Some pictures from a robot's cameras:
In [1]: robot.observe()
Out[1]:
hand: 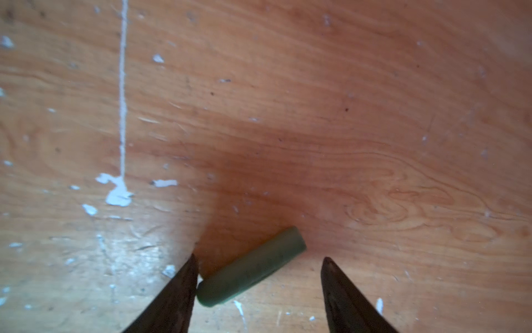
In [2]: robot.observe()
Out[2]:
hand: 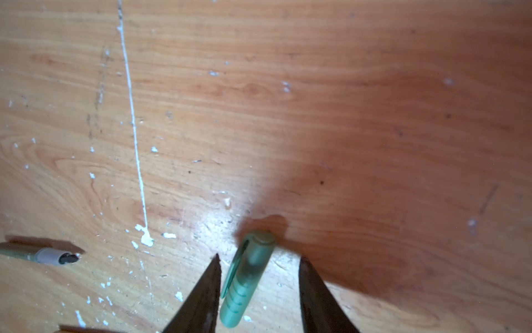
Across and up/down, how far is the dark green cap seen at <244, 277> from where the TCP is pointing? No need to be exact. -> 7 millimeters left / 4 millimeters down
